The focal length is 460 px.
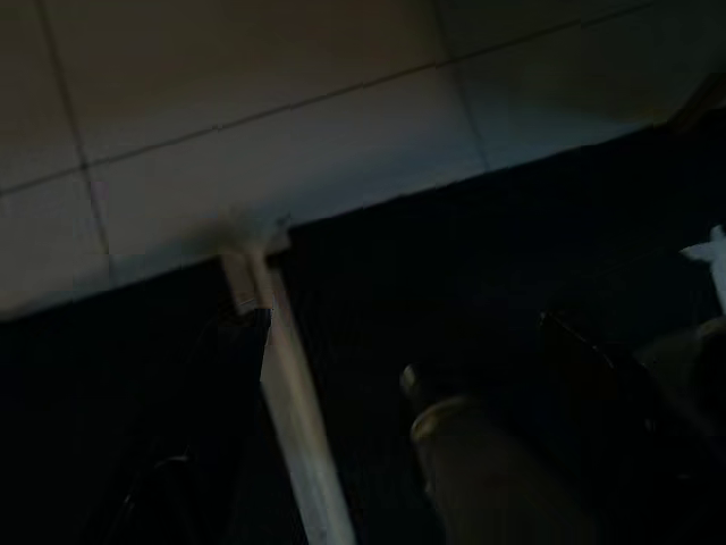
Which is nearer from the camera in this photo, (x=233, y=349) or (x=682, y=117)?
(x=233, y=349)

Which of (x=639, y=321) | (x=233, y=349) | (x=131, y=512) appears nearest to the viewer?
(x=131, y=512)

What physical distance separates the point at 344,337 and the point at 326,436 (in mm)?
99

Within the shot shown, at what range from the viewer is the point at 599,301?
450mm

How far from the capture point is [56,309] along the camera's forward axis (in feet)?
1.516

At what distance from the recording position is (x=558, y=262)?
1.488 feet

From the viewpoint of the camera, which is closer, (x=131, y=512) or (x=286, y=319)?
(x=131, y=512)

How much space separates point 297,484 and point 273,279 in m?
0.202

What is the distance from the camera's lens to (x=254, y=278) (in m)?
0.464

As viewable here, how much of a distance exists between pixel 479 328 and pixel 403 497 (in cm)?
18.1

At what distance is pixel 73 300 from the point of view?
46.4 centimetres

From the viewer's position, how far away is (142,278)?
1.531ft

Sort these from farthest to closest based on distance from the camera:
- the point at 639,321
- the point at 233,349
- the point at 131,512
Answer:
1. the point at 639,321
2. the point at 233,349
3. the point at 131,512

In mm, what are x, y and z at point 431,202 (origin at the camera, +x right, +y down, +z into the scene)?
(64, -68, 462)

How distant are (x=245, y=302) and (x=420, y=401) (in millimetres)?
201

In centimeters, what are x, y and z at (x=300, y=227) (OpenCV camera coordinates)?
(-6.7, -4.3, 46.4)

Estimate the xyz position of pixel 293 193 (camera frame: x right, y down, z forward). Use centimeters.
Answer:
(-7.4, -7.8, 46.6)

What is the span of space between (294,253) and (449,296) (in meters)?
0.160

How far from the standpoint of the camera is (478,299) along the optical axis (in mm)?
457

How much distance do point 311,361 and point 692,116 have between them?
1.487ft

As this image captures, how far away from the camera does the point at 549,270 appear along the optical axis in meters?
0.454

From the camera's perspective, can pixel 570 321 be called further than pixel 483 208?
No

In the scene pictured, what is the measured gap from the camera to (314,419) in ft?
1.497
